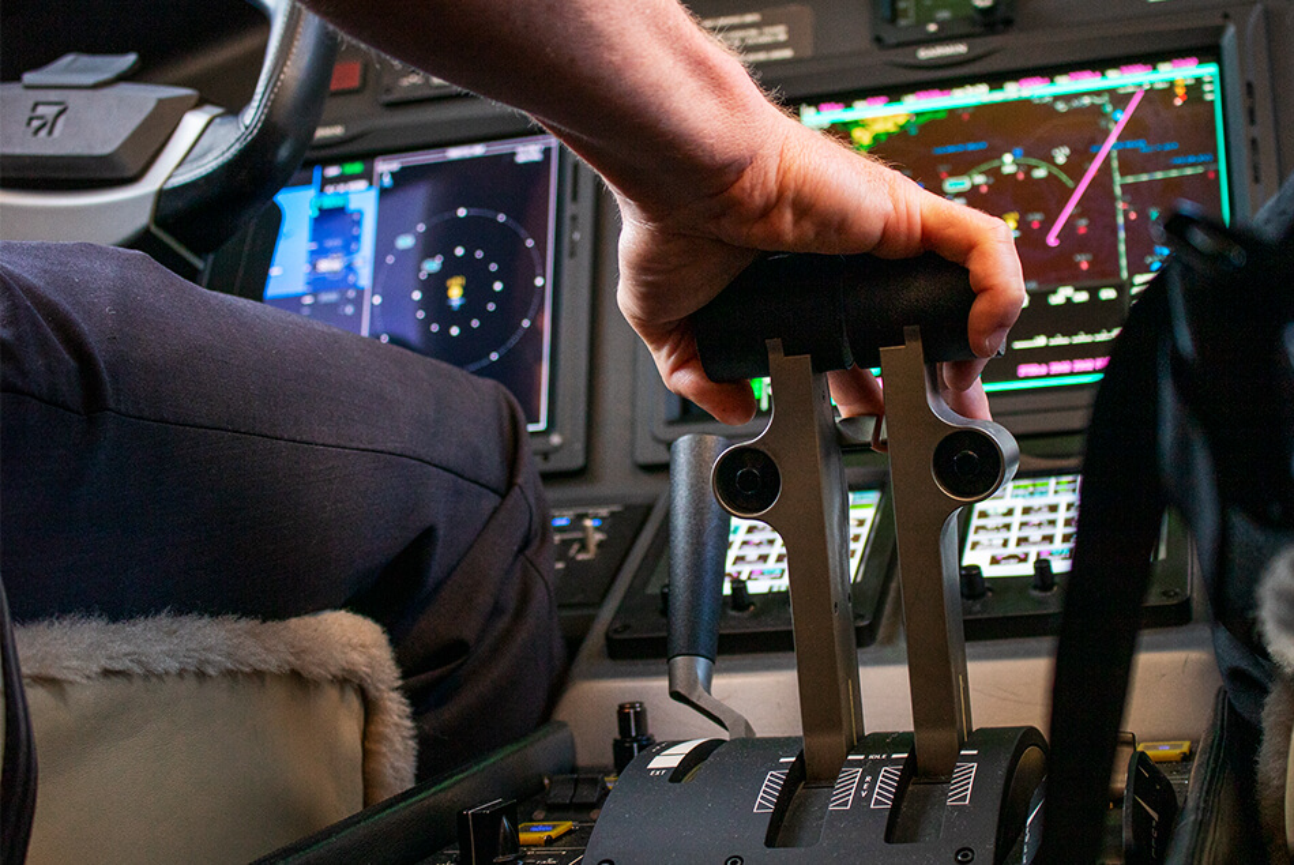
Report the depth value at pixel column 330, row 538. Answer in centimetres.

~73.3 cm

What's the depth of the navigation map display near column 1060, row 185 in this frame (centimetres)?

~113.4 cm

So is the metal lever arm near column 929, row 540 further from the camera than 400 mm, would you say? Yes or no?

Yes

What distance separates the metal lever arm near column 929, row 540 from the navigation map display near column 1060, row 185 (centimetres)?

~56.5 cm

